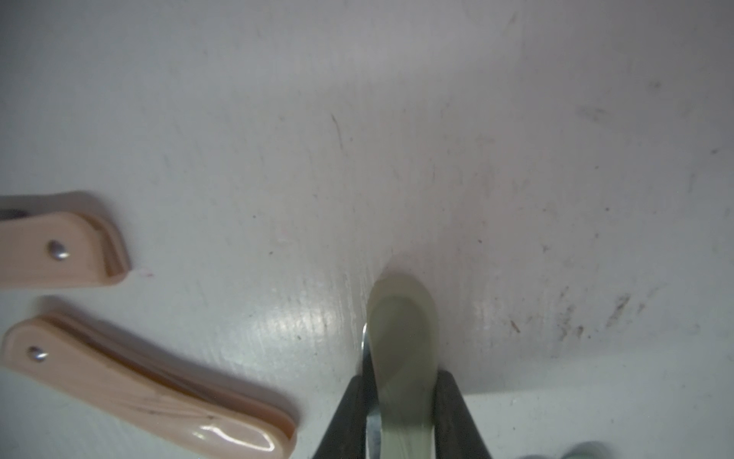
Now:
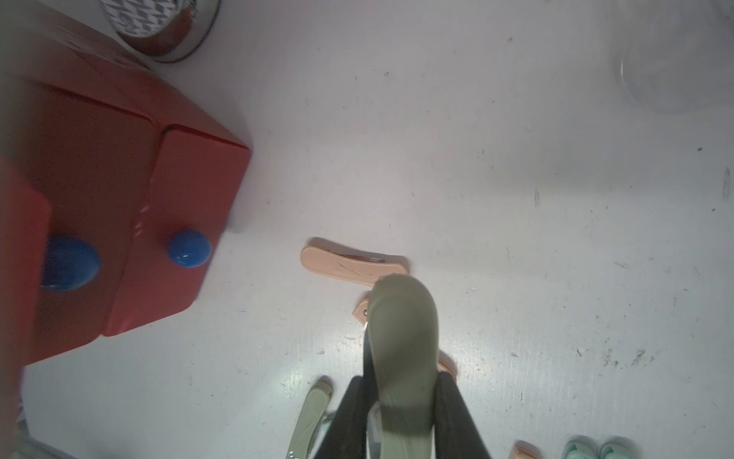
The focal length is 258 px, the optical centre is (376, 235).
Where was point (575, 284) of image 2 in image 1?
[499, 186]
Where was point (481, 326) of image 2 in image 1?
[323, 321]
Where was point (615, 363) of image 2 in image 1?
[578, 330]
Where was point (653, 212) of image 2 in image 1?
out of view
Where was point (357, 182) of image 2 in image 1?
out of view
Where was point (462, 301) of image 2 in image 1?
[272, 277]
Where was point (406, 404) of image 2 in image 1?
moved
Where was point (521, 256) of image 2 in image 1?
[375, 140]
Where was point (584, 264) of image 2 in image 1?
[515, 132]
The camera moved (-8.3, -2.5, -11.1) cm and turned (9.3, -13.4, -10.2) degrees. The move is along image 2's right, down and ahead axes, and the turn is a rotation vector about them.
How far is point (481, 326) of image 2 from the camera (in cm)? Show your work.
In image 1: (323, 321)
Lens distortion: small
With the camera's turn undone = (323, 321) rotated by (-9.3, 13.4, 10.2) degrees = (364, 361)
Parallax in x = 364 - 481 = -117 px
Pixels from centre = 364 - 376 = -12 px
Depth = (focal length * move right - pixels from centre * move ahead) / parallax = (258 * (-8.3) - (-12) * (-11.1)) / (-117) = (-2141.4 - 133.2) / (-117) = -2274.6 / (-117) = 19.4 cm
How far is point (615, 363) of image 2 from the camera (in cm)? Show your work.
In image 1: (578, 330)
Lens distortion: small, but non-square pixels can throw off triangulation
Depth ≈ 17.5 cm
